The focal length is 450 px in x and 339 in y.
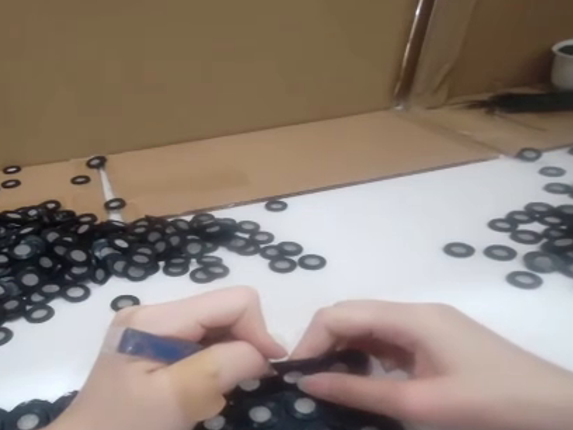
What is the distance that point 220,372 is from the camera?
0.483 ft

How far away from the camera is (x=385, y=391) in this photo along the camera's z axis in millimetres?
172

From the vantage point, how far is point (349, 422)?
0.641 feet

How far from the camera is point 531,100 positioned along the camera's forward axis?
1.926ft

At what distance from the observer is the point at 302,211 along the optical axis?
15.16 inches

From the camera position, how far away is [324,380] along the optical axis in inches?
7.87

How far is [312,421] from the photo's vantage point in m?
0.194
